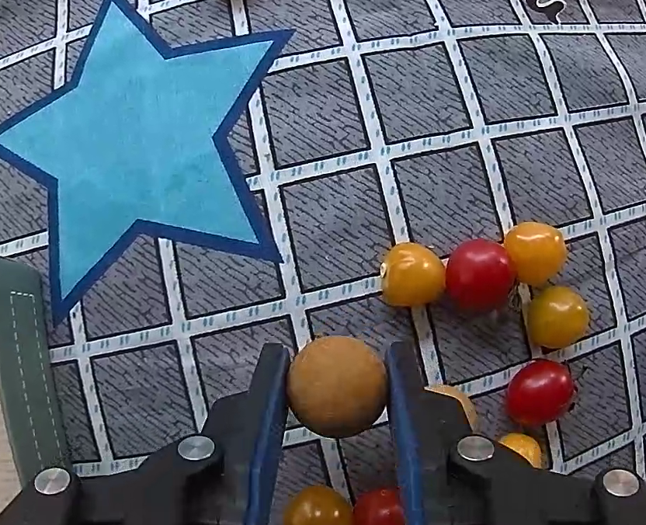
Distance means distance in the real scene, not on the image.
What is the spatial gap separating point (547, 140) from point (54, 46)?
0.665 feet

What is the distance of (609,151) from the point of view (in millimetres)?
164

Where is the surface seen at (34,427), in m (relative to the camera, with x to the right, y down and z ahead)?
(-0.090, 0.053, 0.124)

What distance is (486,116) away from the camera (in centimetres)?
16.1

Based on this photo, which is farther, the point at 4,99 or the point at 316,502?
the point at 4,99

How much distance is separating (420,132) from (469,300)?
2.42 inches

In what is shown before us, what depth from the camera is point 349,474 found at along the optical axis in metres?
0.148

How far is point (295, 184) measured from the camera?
0.520 feet

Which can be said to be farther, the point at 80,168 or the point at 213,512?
the point at 80,168

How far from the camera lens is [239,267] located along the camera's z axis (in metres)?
0.155

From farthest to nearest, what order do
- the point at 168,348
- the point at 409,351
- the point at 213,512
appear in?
the point at 168,348 > the point at 409,351 > the point at 213,512

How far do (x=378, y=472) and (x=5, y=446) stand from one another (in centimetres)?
13.8

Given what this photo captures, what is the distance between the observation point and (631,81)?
0.539 feet

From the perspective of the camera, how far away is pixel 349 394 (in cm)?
10.4

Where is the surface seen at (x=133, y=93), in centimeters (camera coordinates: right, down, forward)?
(-7.1, -6.2, 16.1)

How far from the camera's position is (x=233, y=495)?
0.072 m

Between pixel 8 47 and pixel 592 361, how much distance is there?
272mm

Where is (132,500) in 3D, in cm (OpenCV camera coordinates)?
(-3.0, 3.8, 6.4)

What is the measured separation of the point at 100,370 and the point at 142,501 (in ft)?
0.320

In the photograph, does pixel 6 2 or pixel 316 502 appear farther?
pixel 6 2

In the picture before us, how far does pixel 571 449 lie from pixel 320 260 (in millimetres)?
115

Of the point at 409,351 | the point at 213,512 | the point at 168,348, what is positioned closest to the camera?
the point at 213,512

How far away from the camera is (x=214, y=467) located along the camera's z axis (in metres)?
0.075
